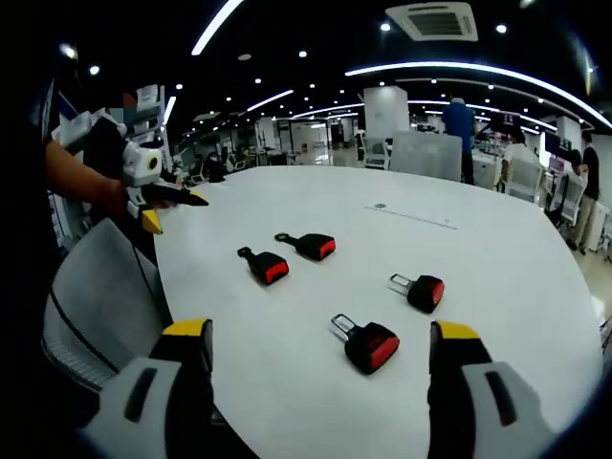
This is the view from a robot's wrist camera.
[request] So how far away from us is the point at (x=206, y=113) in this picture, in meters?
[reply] 4.909 meters.
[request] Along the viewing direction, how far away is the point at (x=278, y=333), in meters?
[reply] 0.236 meters.
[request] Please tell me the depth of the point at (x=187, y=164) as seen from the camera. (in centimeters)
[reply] 528.8 centimeters.
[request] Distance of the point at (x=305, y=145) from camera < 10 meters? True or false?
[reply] True.
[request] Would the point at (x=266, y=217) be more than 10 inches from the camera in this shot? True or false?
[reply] True.
